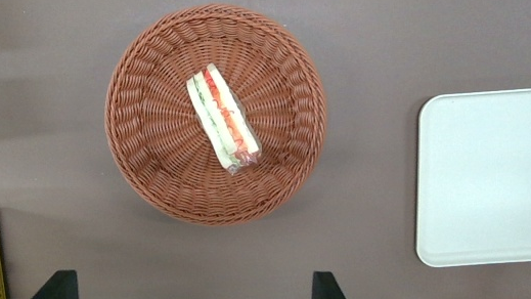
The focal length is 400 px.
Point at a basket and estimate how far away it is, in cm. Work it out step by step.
Pixel: (133, 123)
Edges: (137, 37), (293, 193)
Size in pixels = √((293 - 137)² + (193 - 37)²) = 221 px
Real size ≈ 29.0 cm
Distance from the camera = focal length × real size / size in pixels = 400 × 29.0 / 221 = 52.5 cm
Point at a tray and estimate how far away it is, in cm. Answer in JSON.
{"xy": [485, 176], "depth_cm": 58.9}
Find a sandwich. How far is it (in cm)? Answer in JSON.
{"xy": [222, 117], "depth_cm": 48.2}
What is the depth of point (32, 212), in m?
0.61
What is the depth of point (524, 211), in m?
0.60
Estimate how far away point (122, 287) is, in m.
0.64
